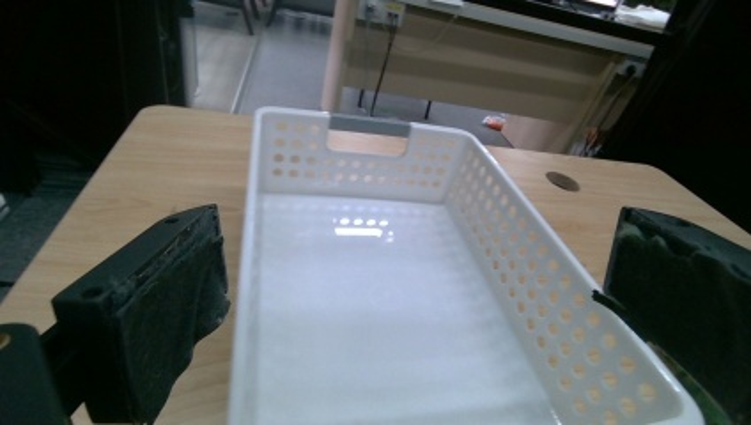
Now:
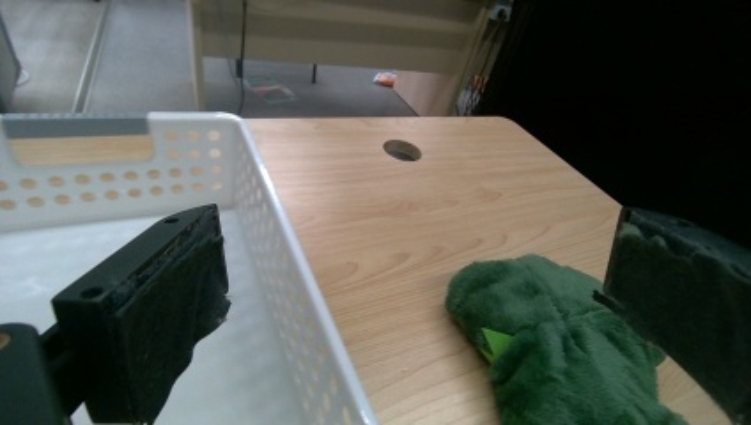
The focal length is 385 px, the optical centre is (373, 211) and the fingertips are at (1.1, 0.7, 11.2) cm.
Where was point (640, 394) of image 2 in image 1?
out of view
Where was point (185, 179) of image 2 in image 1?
[416, 175]
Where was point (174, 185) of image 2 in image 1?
[407, 178]
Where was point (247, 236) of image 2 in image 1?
[463, 225]
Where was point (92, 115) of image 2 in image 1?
[372, 119]
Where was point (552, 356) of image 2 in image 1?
out of view
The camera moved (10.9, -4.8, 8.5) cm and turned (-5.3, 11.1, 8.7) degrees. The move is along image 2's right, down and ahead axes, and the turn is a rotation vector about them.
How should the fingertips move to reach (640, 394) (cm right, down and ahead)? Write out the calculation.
Same point in image 1: out of view, so can't triangulate
Depth ≈ 21.9 cm
Right of the camera ≈ 15.4 cm
Down from the camera ≈ 10.5 cm
From the fingertips = (right, down, depth) - fingertips = (15.4, 10.5, 21.9) - (1.1, 0.7, 11.2) = (14.3, 9.8, 10.7) cm
Would the fingertips close on that exact spot? no
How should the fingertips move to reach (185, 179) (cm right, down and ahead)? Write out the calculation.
Same point in image 1: (416, 175)
Lens distortion: small
Without the rotation = (416, 175) rotated by (5.3, -11.1, -8.7) degrees = (333, 138)
Shift in x = 333 - 185 = 148 px
Pixels from centre = 333 - 373 = -40 px
Depth = (focal length * move right - pixels from centre * move ahead) / shift = (385 * 10.9 - (-40) * 8.5) / 148 = (4196.5 - (-340)) / 148 = 4536.5 / 148 = 30.7 cm
Right of the camera ≈ -15.2 cm
Down from the camera ≈ -2.6 cm
From the fingertips = (right, down, depth) - fingertips = (-15.2, -2.6, 30.7) - (1.1, 0.7, 11.2) = (-16.3, -3.3, 19.5) cm
Would the fingertips close on that exact spot? no
